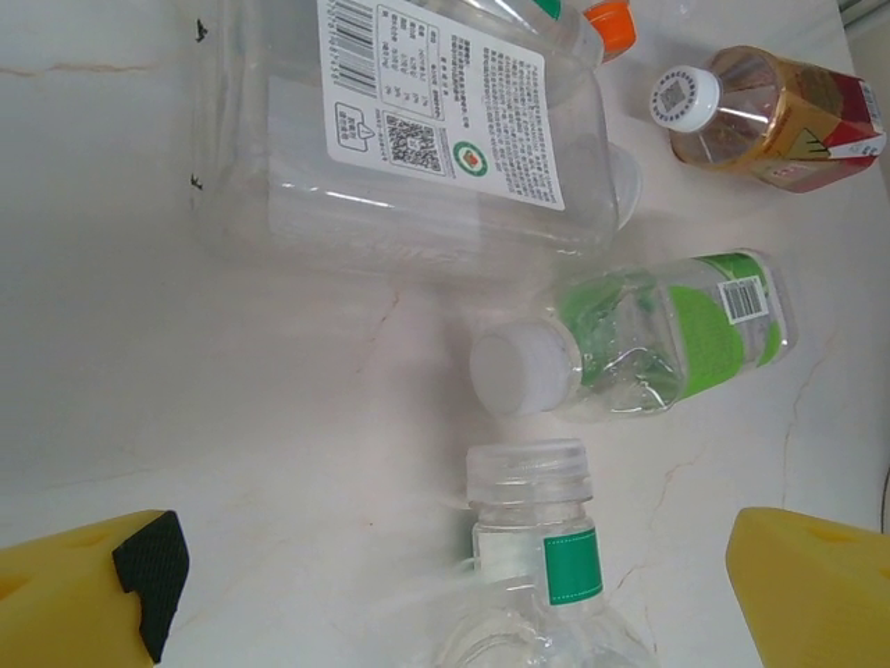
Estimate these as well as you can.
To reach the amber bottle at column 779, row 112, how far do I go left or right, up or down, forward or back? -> 169 millimetres to the right, 54 millimetres up, 233 millimetres forward.
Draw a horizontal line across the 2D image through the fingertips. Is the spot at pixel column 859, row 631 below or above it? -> Below.
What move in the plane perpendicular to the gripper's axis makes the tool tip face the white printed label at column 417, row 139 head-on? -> 10 millimetres to the left, 54 millimetres up.
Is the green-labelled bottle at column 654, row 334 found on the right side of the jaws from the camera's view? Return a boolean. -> True
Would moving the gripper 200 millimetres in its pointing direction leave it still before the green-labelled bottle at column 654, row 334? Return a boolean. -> False
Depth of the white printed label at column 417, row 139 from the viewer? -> Around 156 millimetres.
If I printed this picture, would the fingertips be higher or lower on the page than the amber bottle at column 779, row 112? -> Lower.
